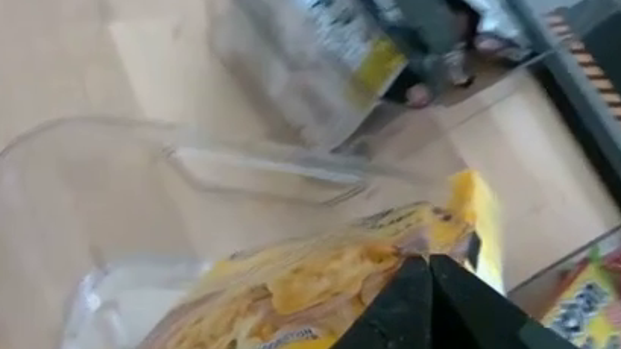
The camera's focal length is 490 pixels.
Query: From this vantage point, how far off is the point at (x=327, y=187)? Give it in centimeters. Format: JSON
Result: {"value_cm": 29.7}
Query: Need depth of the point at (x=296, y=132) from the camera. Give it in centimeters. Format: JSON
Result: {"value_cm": 30.9}
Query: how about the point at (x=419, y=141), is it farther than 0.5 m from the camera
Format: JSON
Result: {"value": false}
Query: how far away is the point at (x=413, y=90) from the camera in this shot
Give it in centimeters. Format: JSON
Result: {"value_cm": 20.1}
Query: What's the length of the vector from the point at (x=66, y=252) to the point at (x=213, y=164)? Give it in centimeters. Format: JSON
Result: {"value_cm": 8.4}
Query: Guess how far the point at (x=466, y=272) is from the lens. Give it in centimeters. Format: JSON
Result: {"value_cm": 9.0}
